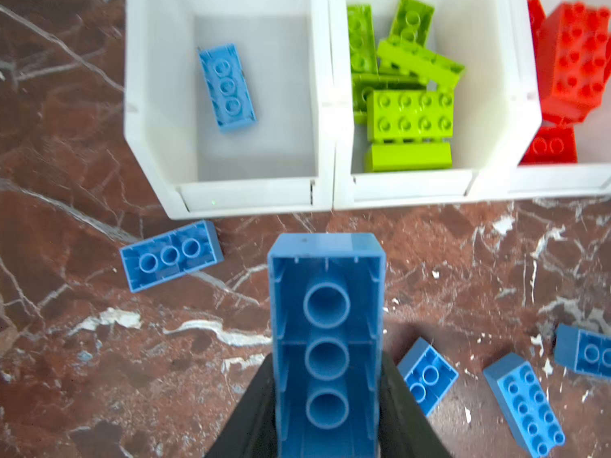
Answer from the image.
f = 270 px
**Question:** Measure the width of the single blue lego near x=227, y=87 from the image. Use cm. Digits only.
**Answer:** 3.2

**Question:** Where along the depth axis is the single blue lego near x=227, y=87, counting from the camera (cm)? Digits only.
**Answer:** 23.0

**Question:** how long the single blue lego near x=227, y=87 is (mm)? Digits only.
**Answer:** 69

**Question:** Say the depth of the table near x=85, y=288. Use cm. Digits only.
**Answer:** 21.8

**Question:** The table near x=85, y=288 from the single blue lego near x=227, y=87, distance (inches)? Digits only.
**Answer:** 7.5

